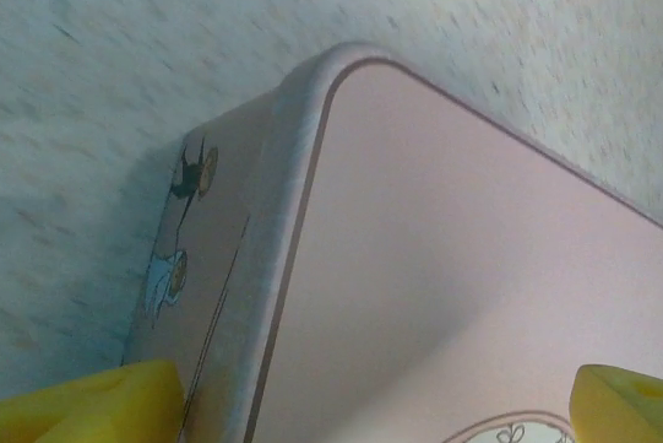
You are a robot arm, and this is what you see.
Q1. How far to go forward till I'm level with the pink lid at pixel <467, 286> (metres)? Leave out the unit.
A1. 0.018

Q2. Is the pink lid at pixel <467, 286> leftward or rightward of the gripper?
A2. right

